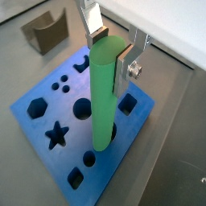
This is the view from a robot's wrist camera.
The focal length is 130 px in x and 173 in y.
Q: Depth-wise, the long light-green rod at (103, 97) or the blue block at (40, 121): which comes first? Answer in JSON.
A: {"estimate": "long light-green rod"}
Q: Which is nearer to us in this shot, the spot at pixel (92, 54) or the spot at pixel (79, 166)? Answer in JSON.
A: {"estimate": "spot at pixel (92, 54)"}
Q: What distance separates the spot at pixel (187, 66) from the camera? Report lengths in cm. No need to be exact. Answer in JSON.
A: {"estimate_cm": 42}
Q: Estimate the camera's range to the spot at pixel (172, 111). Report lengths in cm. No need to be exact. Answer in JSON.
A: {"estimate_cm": 34}
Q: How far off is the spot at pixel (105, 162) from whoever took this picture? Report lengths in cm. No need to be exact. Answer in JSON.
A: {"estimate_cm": 23}
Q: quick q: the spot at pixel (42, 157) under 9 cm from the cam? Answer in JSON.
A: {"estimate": false}
